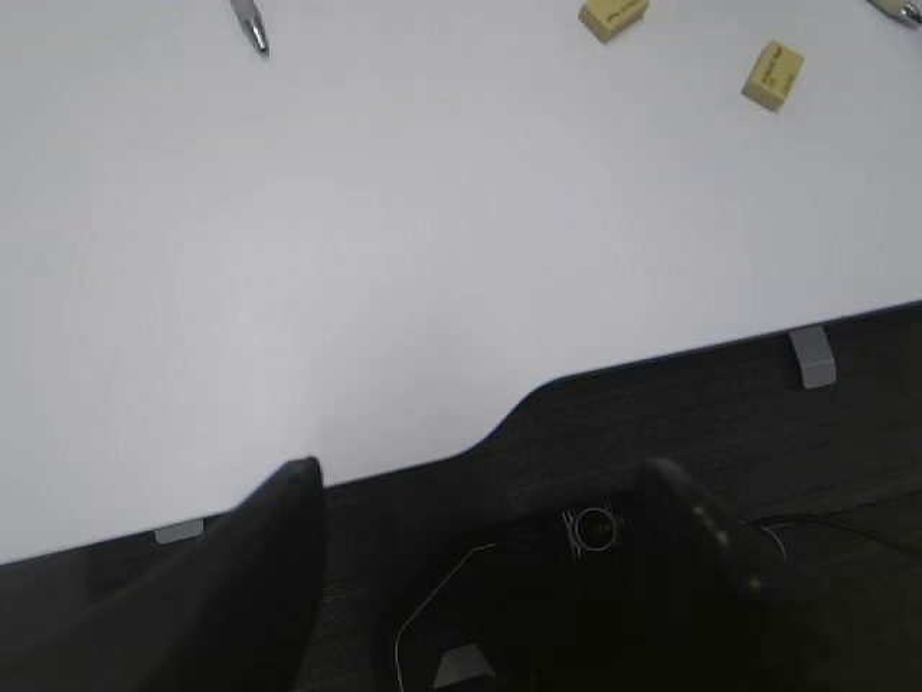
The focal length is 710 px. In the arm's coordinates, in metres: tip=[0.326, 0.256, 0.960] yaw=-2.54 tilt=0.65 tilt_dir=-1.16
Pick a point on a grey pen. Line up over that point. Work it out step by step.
Grey pen: at (257, 42)
Where the gripper would land: (367, 517)
Offset right in the image ≈ -0.077 m
Offset up in the image ≈ 0.224 m
Image right, in the arm's axes = (cos(yaw), sin(yaw)) = (cos(-2.54), sin(-2.54)) = (-0.824, -0.566)
Image up, in the arm's axes = (-sin(yaw), cos(yaw)) = (0.566, -0.824)
Move = offset right · image right + offset up · image up = -0.077 · (-0.824, -0.566) + 0.224 · (0.566, -0.824) = (0.190, -0.141) m
Goal = tip + move = (0.326, 0.256) + (0.190, -0.141) = (0.516, 0.115) m
Distance to move = √(0.190² + (-0.141)²) = 0.237 m
Lined up already (within 0.02 m)? 0.237 ≥ 0.02, so no
